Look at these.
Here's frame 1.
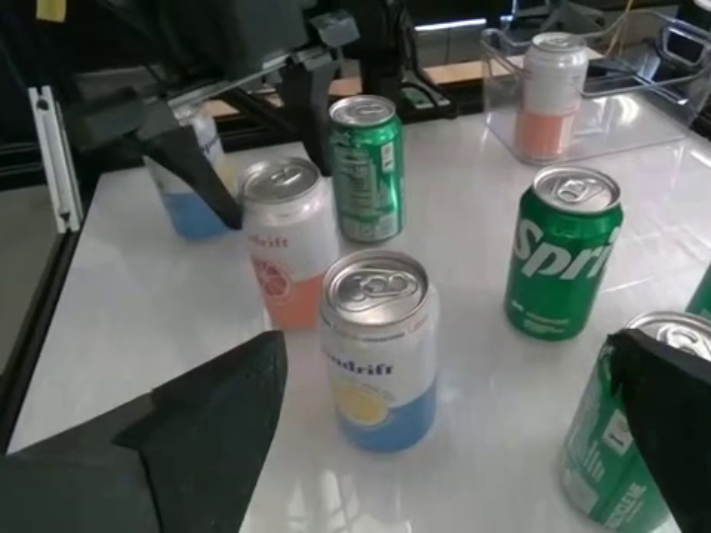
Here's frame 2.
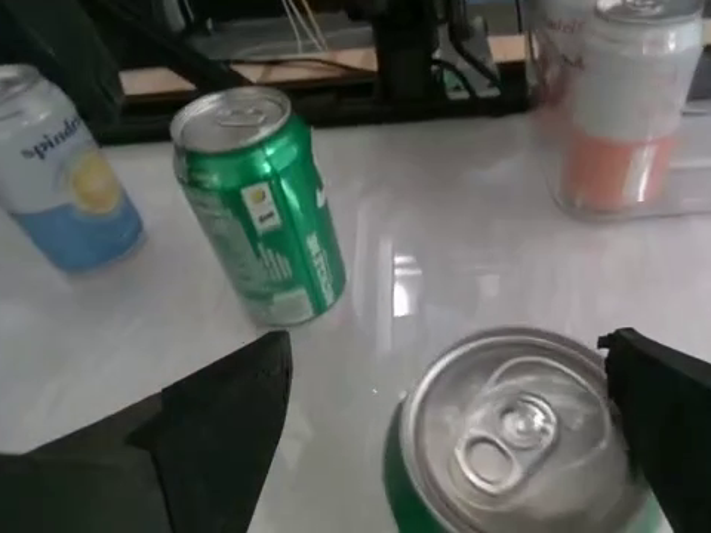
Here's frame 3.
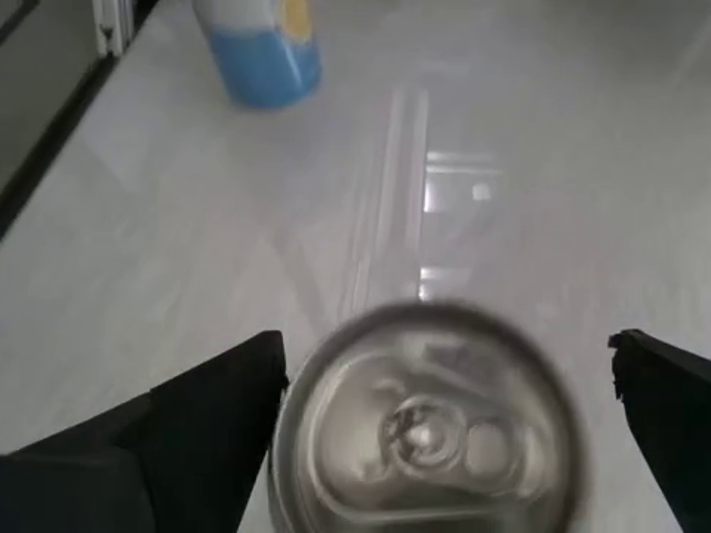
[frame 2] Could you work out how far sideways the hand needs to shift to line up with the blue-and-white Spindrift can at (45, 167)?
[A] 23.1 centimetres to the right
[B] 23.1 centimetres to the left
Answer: [B]
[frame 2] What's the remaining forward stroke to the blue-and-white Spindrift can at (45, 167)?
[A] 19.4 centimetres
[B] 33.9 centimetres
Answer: [A]
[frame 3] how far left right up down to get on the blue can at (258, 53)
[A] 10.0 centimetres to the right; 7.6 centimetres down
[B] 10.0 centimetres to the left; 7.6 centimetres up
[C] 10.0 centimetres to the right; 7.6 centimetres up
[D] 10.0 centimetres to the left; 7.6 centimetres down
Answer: [B]
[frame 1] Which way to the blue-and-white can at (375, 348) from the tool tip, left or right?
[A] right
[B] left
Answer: [B]
